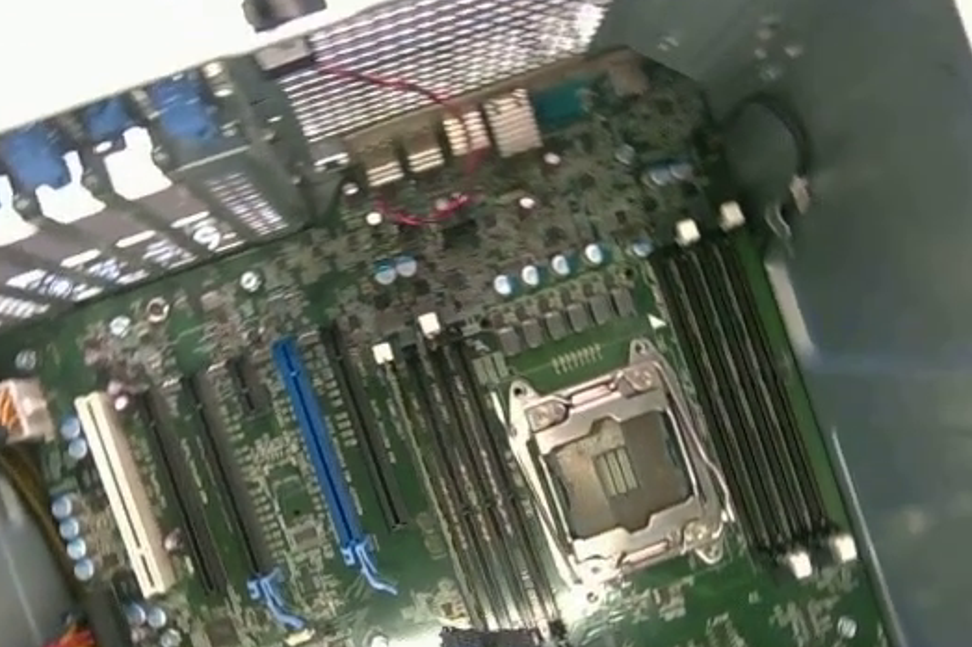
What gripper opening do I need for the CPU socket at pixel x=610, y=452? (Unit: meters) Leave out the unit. 0.076
